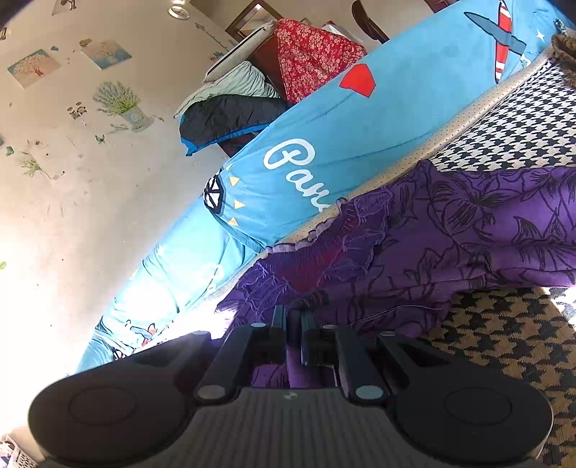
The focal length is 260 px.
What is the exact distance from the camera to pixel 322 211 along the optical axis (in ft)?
1.406

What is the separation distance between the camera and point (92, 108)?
1041 mm

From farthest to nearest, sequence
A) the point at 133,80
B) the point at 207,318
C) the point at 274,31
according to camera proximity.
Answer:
the point at 133,80 → the point at 274,31 → the point at 207,318

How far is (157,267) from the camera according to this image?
0.585 meters

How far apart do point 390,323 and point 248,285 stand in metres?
0.273

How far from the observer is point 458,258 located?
0.198 m

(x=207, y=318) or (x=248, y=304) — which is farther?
(x=207, y=318)

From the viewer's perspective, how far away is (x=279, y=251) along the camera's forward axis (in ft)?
1.390

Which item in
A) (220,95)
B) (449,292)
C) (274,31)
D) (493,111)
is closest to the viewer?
(449,292)

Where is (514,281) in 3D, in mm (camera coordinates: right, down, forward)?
(180, 26, 157)

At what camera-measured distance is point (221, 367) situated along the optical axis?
6.5 centimetres

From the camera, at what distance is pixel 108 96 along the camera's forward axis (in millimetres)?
1126

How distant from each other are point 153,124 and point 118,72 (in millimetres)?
527

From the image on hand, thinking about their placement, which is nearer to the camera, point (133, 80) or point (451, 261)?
point (451, 261)

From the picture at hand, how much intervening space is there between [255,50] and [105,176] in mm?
926

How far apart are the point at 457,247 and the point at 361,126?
0.258m

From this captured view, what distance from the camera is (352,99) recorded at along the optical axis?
0.363 m

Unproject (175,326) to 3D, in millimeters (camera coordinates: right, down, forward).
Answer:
(-277, 187, 594)

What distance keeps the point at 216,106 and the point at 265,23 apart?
1.544 ft

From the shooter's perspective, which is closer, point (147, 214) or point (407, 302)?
point (407, 302)

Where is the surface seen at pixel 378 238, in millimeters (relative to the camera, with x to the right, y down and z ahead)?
(105, -13, 304)

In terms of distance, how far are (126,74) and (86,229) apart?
1120mm

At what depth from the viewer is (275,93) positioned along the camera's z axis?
1142 millimetres
